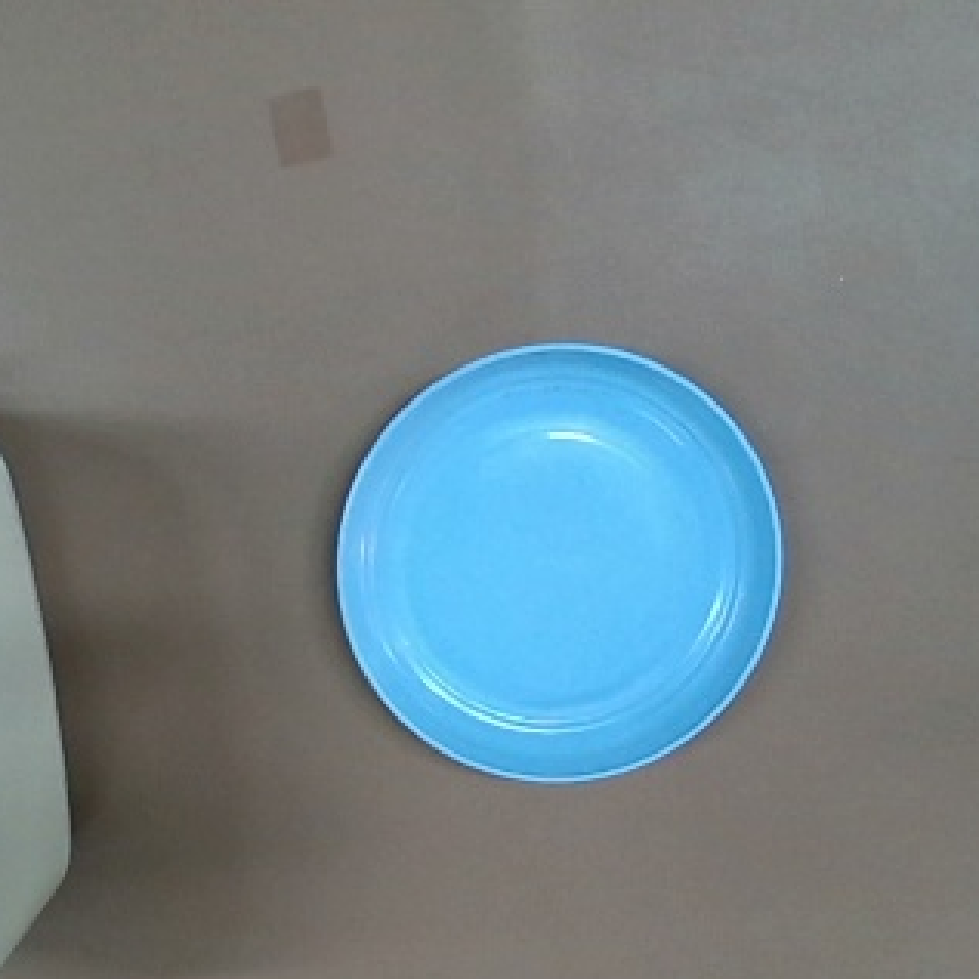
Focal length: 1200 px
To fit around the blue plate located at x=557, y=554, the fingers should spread 0.20 m.
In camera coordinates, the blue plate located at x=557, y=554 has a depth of 0.55 m.
